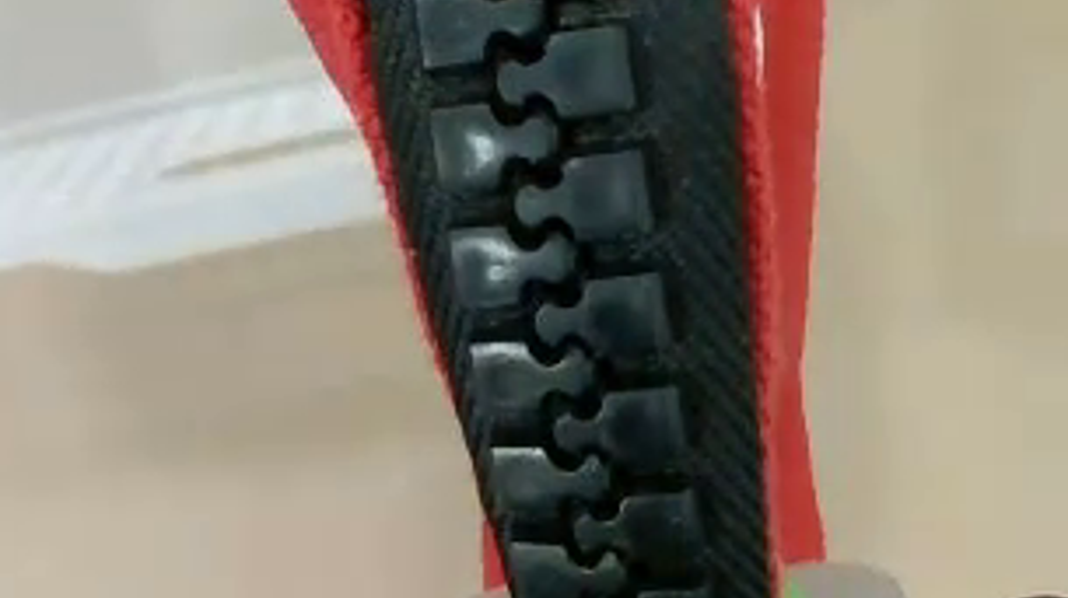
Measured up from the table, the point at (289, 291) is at 0.0 cm.
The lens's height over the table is 32.1 cm.
